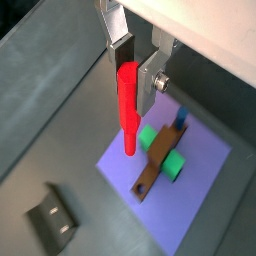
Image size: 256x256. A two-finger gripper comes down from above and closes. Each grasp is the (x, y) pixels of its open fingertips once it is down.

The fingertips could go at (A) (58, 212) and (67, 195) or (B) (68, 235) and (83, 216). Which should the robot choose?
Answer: A

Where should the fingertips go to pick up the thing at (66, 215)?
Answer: [[59, 213], [67, 195]]

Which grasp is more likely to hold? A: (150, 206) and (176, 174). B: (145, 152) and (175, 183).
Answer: B

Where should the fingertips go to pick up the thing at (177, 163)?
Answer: [[142, 153], [162, 175]]

